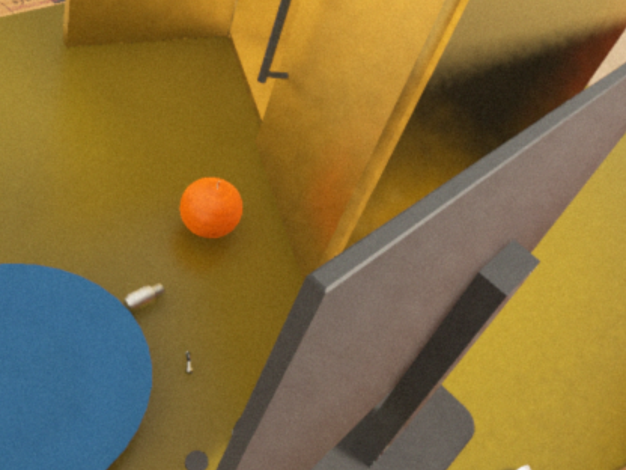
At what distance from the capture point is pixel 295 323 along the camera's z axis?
21.5 centimetres

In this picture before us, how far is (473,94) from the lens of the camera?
1.920 ft

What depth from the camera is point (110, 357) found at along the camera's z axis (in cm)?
64.0

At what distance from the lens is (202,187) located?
0.75 metres

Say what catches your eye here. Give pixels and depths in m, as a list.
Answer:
- plug (143,297): 0.684 m
- monitor (382,308): 0.286 m

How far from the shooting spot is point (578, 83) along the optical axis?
615 mm

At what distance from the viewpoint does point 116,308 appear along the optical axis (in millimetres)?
666

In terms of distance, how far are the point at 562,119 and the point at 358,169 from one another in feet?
1.12

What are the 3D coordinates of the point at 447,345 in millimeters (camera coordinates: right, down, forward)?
(102, 83, 508)

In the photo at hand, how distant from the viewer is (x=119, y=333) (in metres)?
0.65

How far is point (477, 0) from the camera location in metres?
0.51

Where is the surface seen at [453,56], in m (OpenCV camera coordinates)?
(0.116, -0.148, 0.544)
